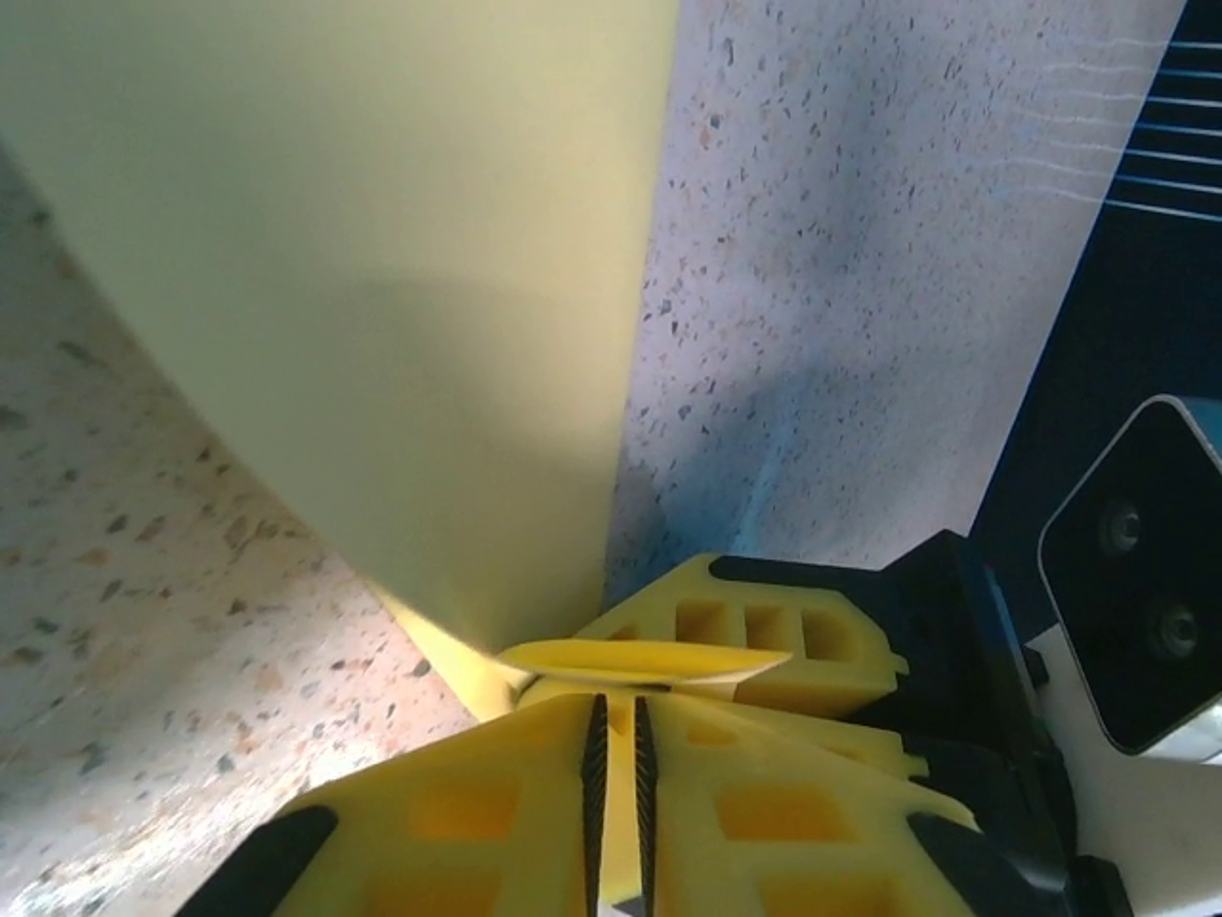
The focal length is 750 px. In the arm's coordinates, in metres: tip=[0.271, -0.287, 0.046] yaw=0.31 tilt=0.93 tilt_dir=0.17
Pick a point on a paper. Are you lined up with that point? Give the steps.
Paper: at (384, 287)
Going straight down, the gripper lands at: (429, 603)
Gap right in the picture ~ 0.002 m
Gap up in the picture ~ 0.049 m
Picture right, in the arm's axes = (cos(yaw), sin(yaw)) = (cos(0.31), sin(0.31)) = (0.952, 0.305)
Picture up, in the arm's axes = (-sin(yaw), cos(yaw)) = (-0.305, 0.952)
Move = gap right * picture right + gap up * picture up = 0.002 * (0.952, 0.305) + 0.049 * (-0.305, 0.952) = (-0.013, 0.047) m
Goal = tip + move = (0.271, -0.287) + (-0.013, 0.047) = (0.258, -0.240) m
Length of the move = sqrt((-0.013)**2 + 0.047**2) = 0.049 m
Lined up (within 0.02 m)? 0.049 >= 0.02, so no
